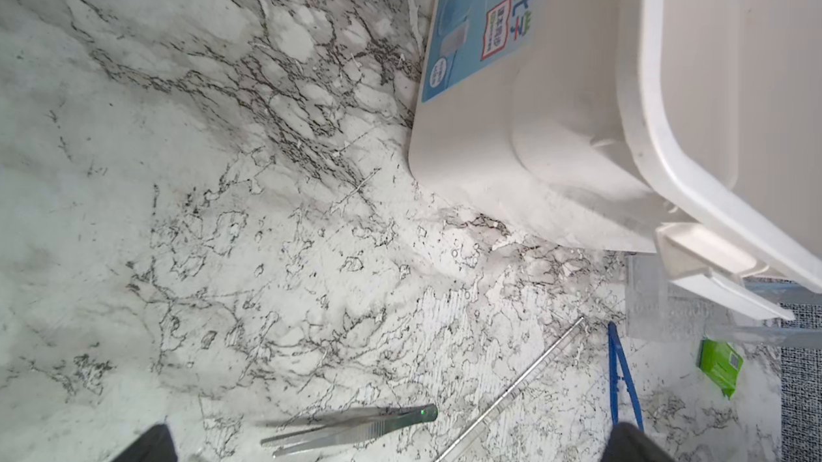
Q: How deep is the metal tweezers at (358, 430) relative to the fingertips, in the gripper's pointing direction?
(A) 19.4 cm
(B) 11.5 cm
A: B
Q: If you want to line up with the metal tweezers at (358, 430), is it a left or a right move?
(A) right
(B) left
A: B
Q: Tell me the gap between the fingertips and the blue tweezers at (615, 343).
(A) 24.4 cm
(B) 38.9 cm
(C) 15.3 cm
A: B
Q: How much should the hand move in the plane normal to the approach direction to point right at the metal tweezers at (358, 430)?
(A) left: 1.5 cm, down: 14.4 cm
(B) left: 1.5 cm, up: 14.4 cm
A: A
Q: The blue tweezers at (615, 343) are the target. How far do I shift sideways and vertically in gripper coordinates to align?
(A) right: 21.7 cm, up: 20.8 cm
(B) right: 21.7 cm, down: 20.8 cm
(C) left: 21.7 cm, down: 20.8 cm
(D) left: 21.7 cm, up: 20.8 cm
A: B
